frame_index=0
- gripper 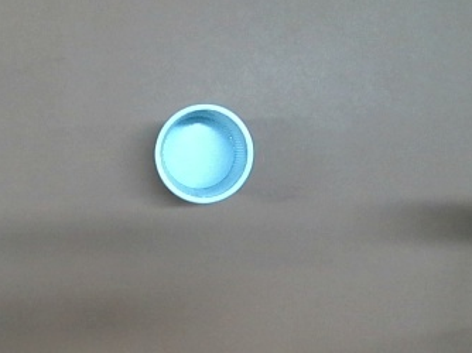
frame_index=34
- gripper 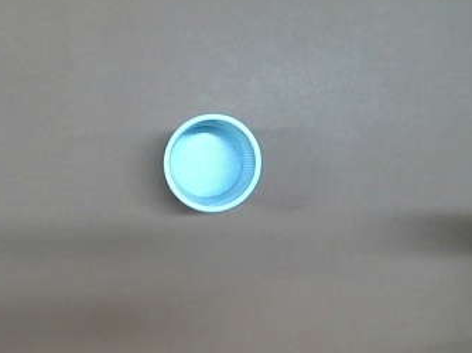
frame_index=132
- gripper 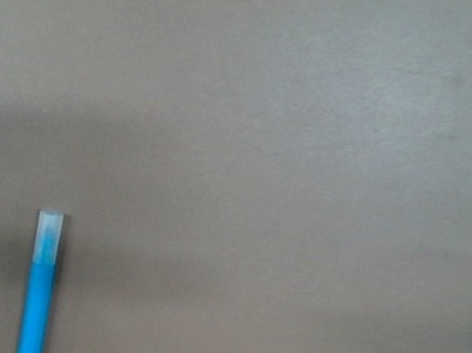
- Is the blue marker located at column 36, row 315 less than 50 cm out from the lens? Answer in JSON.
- {"value": true}
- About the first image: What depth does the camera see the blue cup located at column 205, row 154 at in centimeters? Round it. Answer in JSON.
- {"value_cm": 59}
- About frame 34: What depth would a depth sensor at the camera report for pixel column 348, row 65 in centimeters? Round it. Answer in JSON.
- {"value_cm": 61}
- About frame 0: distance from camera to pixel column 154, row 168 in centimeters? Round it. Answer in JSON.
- {"value_cm": 60}
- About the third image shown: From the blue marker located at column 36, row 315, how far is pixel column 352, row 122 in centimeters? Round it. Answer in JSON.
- {"value_cm": 24}
